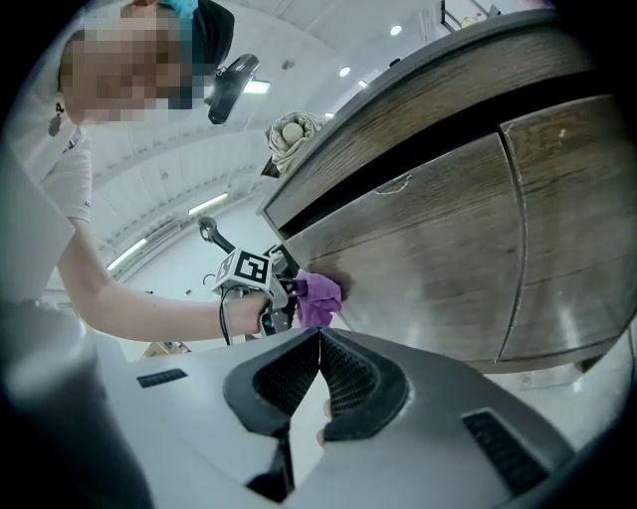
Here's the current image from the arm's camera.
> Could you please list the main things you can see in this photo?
I can see a person with a blurred face, a handheld device with a black-and-white marker, a purple cloth, a wood-grain cabinet, gripper jaws and ceiling lights.
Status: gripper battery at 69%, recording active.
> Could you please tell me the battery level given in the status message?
The gripper battery is at 69%.
> In this picture, how far from the camera is the point at [427, 343]? No need to be exact.
266 millimeters
> I want to know how far the wood-grain cabinet door at [428, 230] is from the camera. No need to be exact.
155 millimeters
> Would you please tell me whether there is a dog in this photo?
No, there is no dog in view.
> Please report the distance between the lens and the point at [248, 191]. No need to be exact.
4662 millimeters
> Depth estimate for the point at [221, 213], please. No need to be exact.
4153 millimeters
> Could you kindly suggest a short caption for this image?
Wiping a wooden cabinet with a gripper
